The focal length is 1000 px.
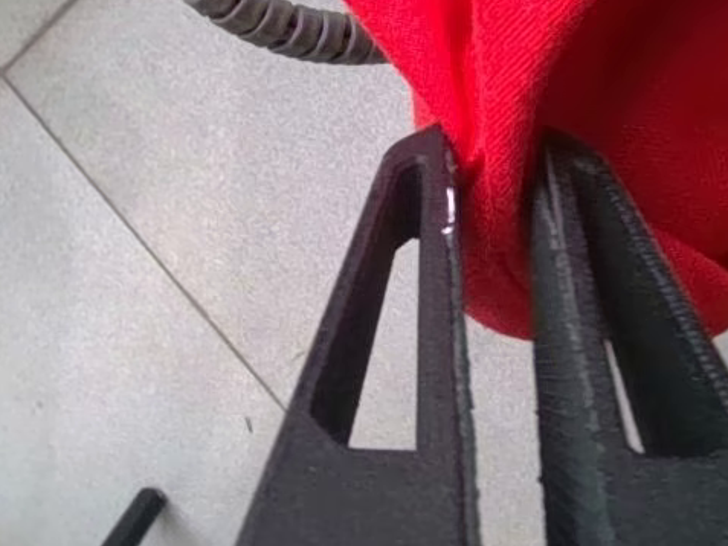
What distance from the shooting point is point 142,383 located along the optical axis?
2.889 ft

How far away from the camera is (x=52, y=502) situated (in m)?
1.02

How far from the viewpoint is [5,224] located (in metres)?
0.84

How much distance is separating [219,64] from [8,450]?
51.0cm

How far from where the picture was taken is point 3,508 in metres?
1.05

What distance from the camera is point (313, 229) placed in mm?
731

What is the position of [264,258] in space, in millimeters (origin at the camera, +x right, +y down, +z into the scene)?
(-76, -12, 760)

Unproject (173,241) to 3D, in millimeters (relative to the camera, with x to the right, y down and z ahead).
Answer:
(-150, -26, 783)

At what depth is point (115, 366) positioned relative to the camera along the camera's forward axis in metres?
0.88

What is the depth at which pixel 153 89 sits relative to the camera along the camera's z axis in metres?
0.71

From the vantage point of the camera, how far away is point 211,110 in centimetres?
70.8

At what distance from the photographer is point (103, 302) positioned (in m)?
0.84

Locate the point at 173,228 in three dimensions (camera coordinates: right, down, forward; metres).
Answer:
(-0.148, -0.036, 0.776)

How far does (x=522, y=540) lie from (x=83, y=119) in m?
0.48
